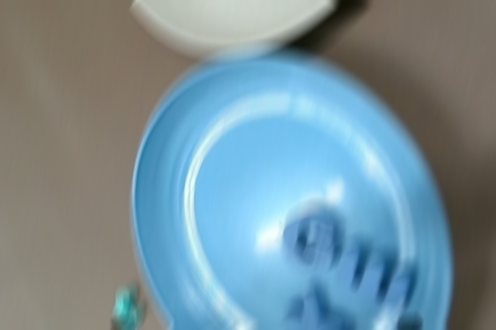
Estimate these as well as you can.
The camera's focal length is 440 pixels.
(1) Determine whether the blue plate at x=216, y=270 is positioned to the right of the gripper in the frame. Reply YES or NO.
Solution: NO
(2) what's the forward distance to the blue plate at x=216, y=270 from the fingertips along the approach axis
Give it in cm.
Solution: 11.7 centimeters.
